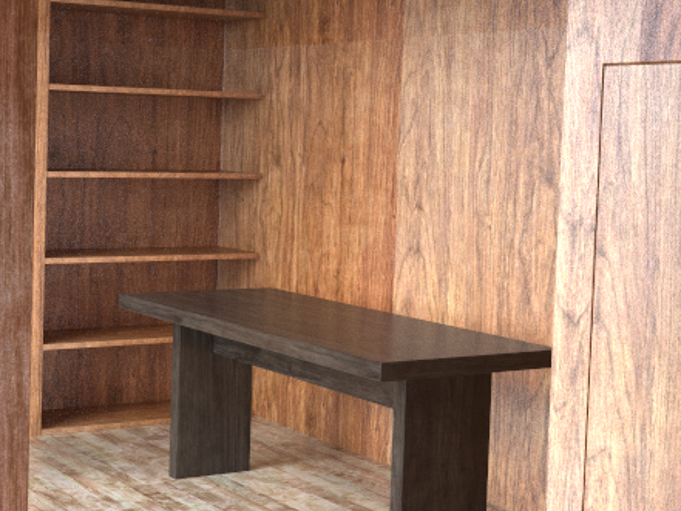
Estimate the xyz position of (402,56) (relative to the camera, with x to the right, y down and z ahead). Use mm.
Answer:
(249, -811, 5596)

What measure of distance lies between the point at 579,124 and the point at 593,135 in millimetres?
57

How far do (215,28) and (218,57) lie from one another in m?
0.14

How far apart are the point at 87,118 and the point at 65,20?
46 centimetres

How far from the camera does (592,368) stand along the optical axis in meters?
3.65

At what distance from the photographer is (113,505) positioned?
16.1 ft

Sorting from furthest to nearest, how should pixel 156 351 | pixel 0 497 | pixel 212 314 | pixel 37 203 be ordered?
pixel 156 351
pixel 37 203
pixel 212 314
pixel 0 497

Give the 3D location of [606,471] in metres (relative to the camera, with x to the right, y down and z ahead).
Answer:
(0.68, 0.55, 3.62)

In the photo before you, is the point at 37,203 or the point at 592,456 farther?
the point at 37,203

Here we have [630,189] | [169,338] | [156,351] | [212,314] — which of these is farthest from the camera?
[156,351]

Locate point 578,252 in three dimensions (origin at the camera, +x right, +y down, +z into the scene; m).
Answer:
(0.62, -0.01, 3.68)

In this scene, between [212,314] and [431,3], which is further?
[431,3]

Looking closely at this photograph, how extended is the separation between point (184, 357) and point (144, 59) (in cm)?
182

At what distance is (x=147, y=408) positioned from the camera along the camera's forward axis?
650cm

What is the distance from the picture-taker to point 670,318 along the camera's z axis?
3.44 m

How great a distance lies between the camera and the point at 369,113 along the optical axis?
228 inches

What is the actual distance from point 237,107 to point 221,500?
90.0 inches

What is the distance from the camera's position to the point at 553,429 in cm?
377

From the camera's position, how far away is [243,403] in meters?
5.47

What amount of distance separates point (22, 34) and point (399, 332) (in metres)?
2.16

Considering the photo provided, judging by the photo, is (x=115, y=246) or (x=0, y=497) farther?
(x=115, y=246)

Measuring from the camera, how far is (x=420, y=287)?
18.2 feet

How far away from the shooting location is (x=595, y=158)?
3.62 metres
